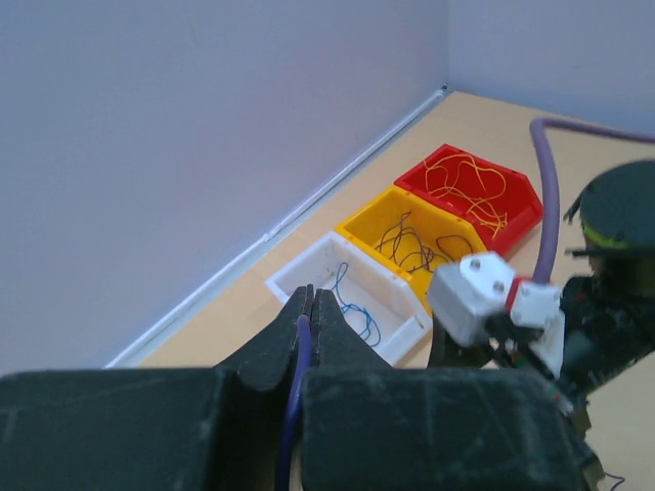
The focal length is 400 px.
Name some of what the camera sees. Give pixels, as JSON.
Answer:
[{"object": "blue cable", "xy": [304, 339]}]

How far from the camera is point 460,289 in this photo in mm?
211

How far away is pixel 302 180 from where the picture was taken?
2.321 ft

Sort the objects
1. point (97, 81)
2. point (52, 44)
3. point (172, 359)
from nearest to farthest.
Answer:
1. point (52, 44)
2. point (97, 81)
3. point (172, 359)

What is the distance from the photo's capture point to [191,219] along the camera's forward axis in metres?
0.577

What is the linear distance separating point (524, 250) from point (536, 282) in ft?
1.346

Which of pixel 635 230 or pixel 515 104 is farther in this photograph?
pixel 515 104

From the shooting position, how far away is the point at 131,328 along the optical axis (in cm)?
58.4

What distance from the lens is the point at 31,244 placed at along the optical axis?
0.437 m

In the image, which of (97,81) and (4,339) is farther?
(4,339)

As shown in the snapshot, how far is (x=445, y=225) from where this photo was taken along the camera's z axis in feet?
1.771

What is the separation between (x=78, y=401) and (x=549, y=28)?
2.850ft

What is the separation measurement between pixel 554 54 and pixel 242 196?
1.999 ft

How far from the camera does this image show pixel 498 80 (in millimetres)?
815

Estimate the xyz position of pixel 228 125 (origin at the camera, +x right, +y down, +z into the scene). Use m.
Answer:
(-0.141, -0.174, 0.552)

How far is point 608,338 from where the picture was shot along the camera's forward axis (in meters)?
0.236

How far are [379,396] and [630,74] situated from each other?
84.3cm

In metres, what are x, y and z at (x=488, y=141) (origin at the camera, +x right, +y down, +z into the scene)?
(0.293, -0.203, 0.737)
